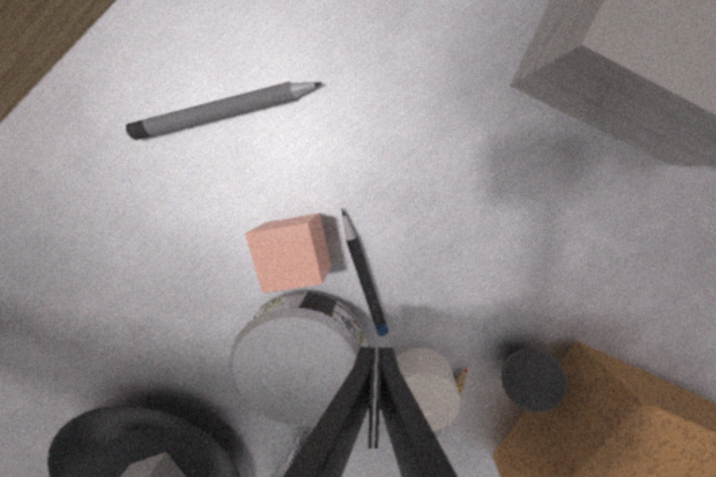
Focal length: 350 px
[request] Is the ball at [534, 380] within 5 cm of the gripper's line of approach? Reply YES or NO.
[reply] NO
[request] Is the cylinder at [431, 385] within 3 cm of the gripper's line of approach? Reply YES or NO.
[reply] NO
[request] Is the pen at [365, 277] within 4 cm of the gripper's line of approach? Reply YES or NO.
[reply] YES
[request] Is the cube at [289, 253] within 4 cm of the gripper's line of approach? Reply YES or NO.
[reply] NO
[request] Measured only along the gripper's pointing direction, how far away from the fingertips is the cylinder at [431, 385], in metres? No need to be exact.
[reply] about 0.04 m
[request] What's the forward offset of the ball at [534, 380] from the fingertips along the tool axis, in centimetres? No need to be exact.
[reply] about 3 cm
